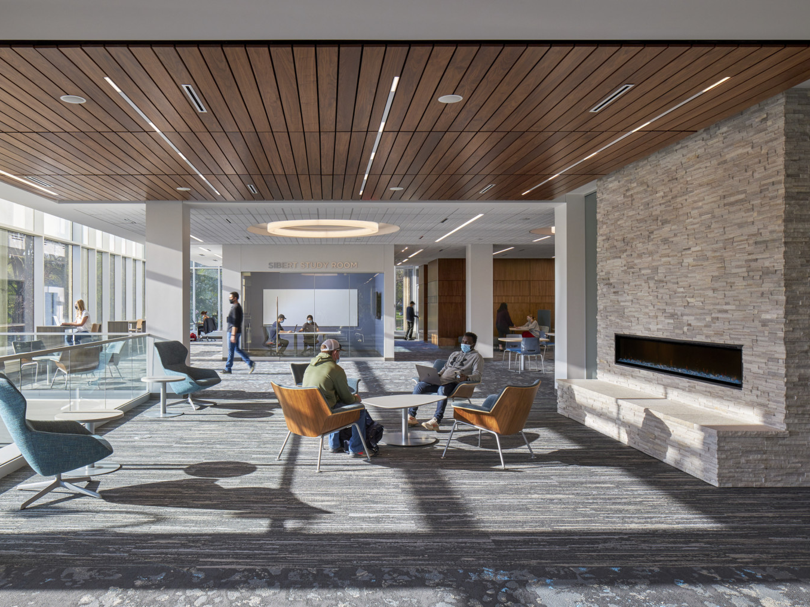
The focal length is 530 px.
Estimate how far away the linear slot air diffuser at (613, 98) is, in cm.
485.7
